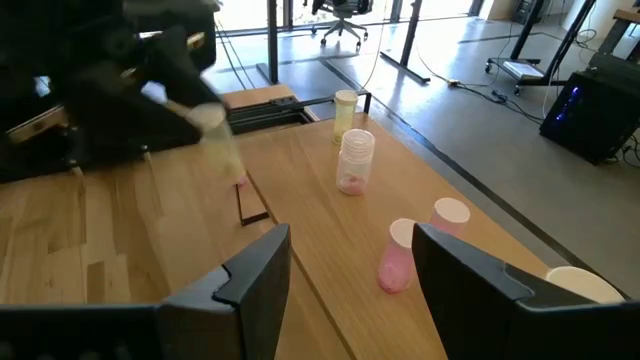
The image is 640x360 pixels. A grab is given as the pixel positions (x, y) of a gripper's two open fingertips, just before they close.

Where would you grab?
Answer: [[328, 158], [380, 167]]

